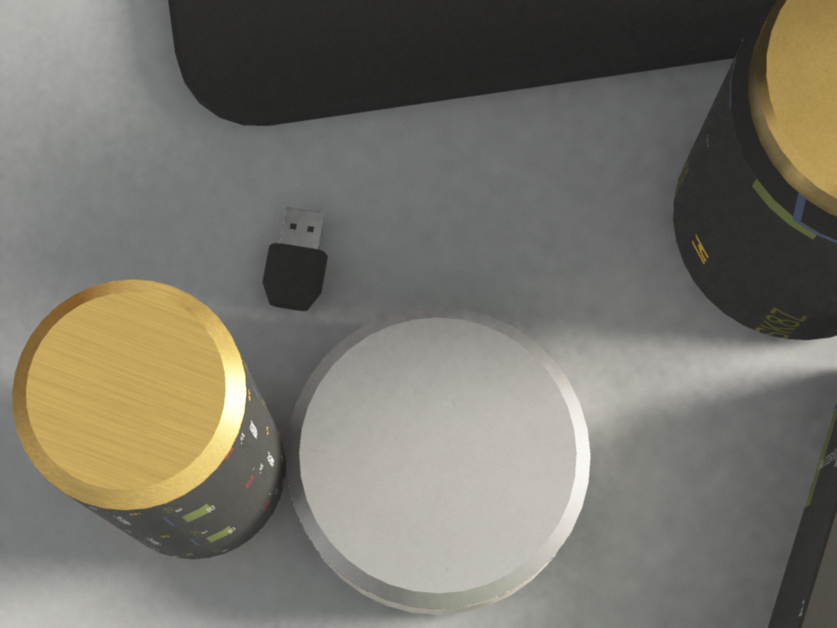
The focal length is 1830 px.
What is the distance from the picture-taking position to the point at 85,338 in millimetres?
414

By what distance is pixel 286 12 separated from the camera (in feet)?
1.847

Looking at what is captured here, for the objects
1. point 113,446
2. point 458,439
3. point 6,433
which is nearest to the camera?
point 113,446

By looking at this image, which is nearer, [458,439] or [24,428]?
[24,428]

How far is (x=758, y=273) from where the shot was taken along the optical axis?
495 millimetres

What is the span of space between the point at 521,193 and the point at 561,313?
0.039 metres

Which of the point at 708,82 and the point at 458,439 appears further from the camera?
the point at 708,82

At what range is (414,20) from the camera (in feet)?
1.845

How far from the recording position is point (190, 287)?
0.554 meters

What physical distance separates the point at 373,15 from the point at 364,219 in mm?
63

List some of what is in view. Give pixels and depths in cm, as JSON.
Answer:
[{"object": "USB stick", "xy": [296, 262], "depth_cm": 54.6}]

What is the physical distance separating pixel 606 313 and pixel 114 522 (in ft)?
0.573

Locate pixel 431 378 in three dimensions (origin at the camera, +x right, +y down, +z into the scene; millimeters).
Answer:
(4, 18, 513)

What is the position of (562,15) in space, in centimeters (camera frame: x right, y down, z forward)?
(4.4, -9.2, 56.3)

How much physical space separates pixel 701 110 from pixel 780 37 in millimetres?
134

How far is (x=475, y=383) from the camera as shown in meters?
0.512

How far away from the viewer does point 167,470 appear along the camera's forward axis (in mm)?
407

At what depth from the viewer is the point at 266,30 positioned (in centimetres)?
56.2
